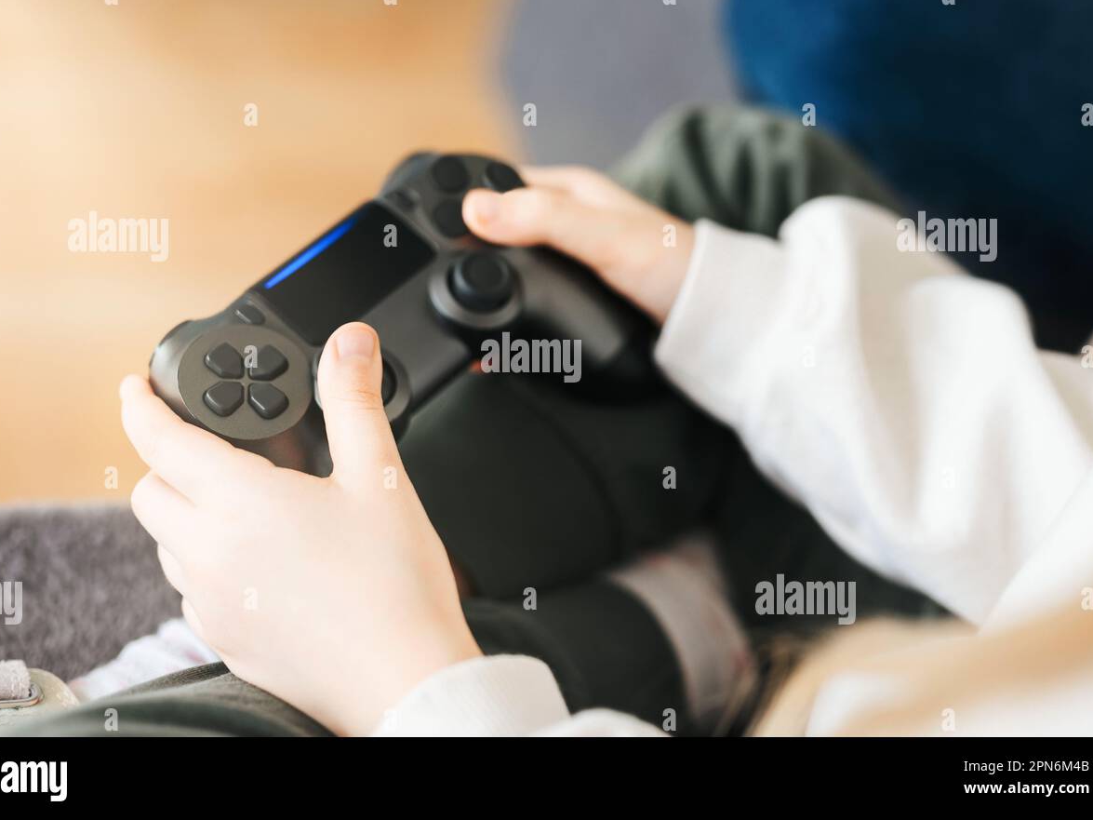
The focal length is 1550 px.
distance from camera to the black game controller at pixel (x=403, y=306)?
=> about 45.6 cm
